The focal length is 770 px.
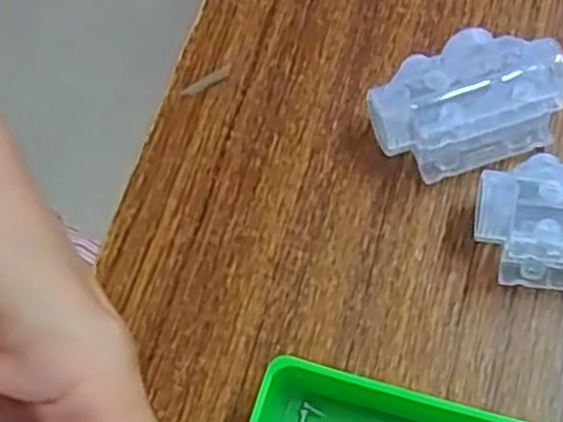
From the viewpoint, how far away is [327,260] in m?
0.272

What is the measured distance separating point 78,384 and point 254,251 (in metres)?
0.105

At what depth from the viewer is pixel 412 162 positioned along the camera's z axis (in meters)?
0.280

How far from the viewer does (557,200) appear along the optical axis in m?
0.242

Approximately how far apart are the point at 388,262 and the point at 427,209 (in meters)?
0.025

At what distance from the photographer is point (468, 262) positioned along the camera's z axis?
0.866 feet

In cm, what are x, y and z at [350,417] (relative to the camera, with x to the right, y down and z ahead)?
(2.2, 6.4, 23.7)

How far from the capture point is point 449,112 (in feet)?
0.843

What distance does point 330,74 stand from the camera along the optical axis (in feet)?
0.996

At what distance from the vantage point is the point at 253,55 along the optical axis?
0.311 m

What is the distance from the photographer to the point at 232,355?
0.264 metres

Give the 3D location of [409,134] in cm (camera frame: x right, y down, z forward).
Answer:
(4.5, -2.6, 26.4)

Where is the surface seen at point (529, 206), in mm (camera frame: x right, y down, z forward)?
(81, -1, 244)

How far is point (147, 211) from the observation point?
0.955 ft
